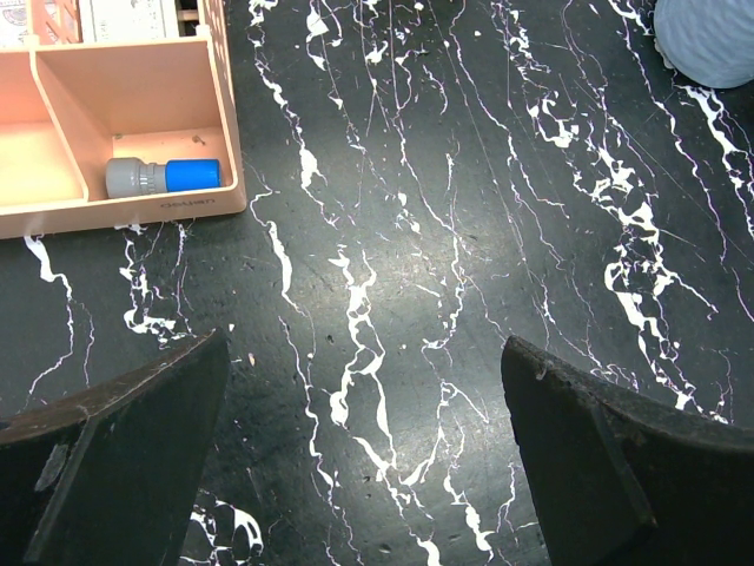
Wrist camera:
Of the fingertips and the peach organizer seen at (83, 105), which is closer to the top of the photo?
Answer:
the peach organizer seen at (83, 105)
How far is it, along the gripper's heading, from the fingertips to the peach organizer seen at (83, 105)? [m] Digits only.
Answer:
0.162
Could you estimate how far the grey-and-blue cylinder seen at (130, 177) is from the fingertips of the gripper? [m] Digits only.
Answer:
0.199
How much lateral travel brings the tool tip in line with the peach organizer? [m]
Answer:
left: 0.162
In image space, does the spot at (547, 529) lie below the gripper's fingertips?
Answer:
yes
